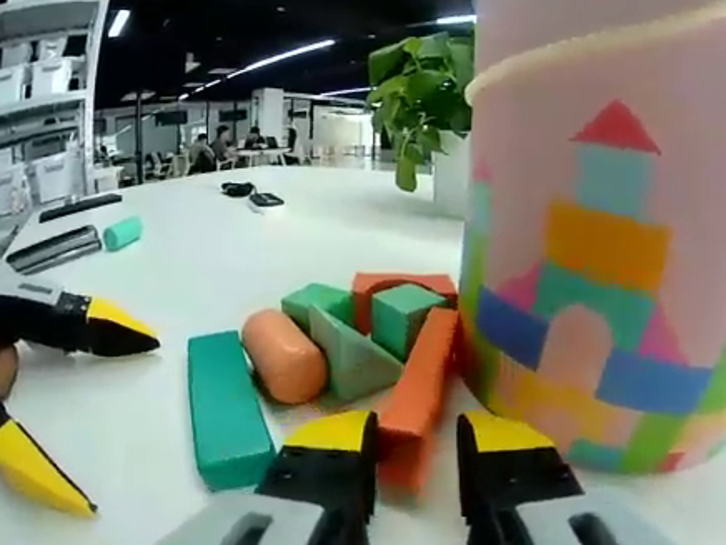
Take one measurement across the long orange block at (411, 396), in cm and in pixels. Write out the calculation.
Physical span ≈ 1.8 cm
Opposite edges: (391, 391), (443, 404)
Span in pixels = √((443 - 391)² + (404 - 391)²) = 54 px
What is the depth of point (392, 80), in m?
0.441
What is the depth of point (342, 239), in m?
0.386
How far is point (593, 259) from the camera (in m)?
0.094
